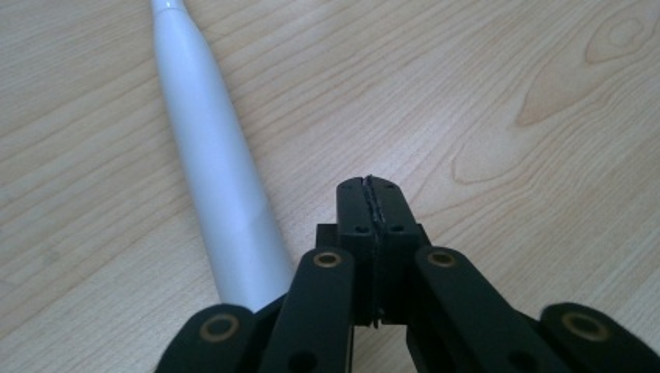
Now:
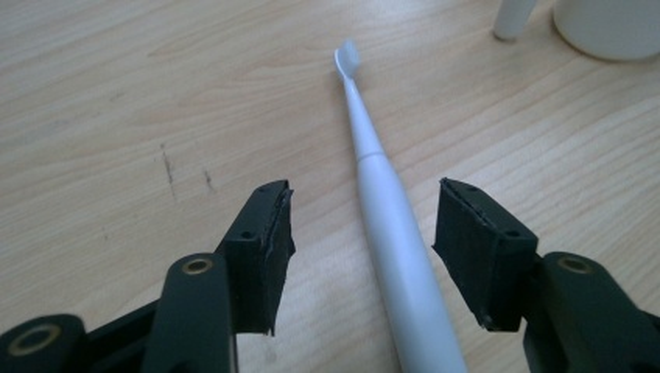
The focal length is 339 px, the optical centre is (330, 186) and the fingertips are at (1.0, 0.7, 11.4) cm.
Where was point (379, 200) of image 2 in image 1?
[174, 58]
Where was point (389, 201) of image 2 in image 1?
[185, 57]
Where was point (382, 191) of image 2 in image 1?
[177, 48]
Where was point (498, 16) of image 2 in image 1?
out of view
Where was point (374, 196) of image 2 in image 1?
[168, 55]
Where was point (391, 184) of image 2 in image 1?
[192, 44]
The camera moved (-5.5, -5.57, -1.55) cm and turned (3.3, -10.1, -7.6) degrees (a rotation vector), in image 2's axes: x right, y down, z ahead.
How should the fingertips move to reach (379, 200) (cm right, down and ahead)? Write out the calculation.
In image 1: (174, 58)
Lens distortion: small
With the camera's turn undone = (174, 58) rotated by (-3.3, 10.1, 7.6) degrees = (259, 72)
Disparity in y = 72 − 200 = -128 px
Pixels from centre = 72 − 186 = -114 px
Depth = (focal length × move down − pixels from centre × move ahead) ÷ disparity = (339 × (-5.57) − (-114) × (-1.55)) ÷ (-128) = (-1888.23 − 176.7) ÷ (-128) = -2064.93 ÷ (-128) = 16.1 cm
Right of the camera = (x − centre x) × depth ÷ focal length = (379 − 330) × 16.1 ÷ 339 = 2.3 cm
Down from the camera = (y − centre y) × depth ÷ focal length = (200 − 186) × 16.1 ÷ 339 = 0.7 cm
Offset = (right, down, depth) − fingertips = (2.3, 0.7, 16.1) − (1.0, 0.7, 11.4) = (1.3, 0.0, 4.7) cm
Between the fingers? no
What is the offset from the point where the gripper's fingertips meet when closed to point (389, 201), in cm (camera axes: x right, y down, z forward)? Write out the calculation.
In image 1: (185, 57)
Lens distortion: small
With the camera's turn undone = (185, 57) rotated by (-3.3, 10.1, 7.6) degrees = (269, 72)
Disparity in y = 72 − 201 = -129 px
Pixels from centre = 72 − 186 = -114 px
Depth = (focal length × move down − pixels from centre × move ahead) ÷ disparity = (339 × (-5.57) − (-114) × (-1.55)) ÷ (-129) = (-1888.23 − 176.7) ÷ (-129) = -2064.93 ÷ (-129) = 16.0 cm
Right of the camera = (x − centre x) × depth ÷ focal length = (389 − 330) × 16.0 ÷ 339 = 2.8 cm
Down from the camera = (y − centre y) × depth ÷ focal length = (201 − 186) × 16.0 ÷ 339 = 0.7 cm
Offset = (right, down, depth) − fingertips = (2.8, 0.7, 16.0) − (1.0, 0.7, 11.4) = (1.8, 0.0, 4.6) cm
Between the fingers? no
